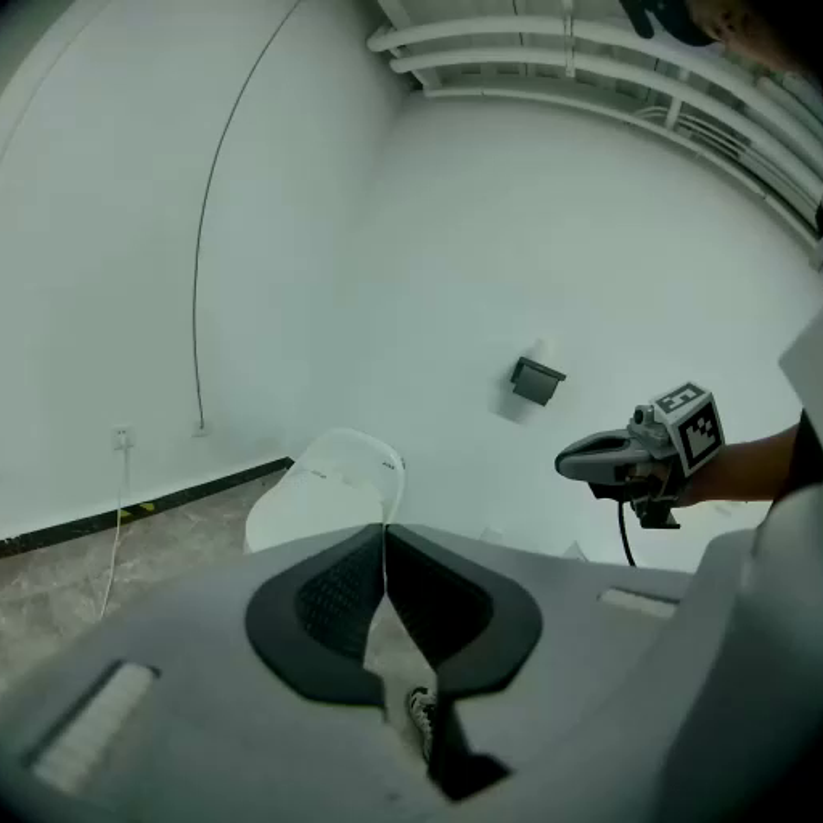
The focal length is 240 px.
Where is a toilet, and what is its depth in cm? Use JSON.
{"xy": [330, 481], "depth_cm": 87.6}
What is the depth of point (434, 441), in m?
1.103
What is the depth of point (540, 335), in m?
0.844
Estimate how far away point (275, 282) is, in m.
0.988
